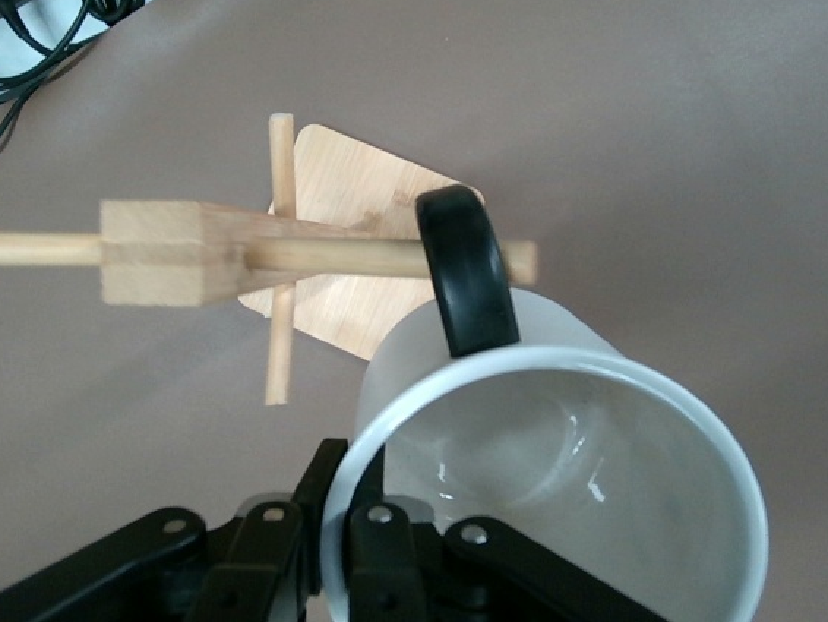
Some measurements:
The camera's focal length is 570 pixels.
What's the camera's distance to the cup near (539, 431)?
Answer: About 0.196 metres
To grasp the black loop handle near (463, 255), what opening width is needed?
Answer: About 0.015 metres
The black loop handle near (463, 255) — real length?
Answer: About 0.035 metres
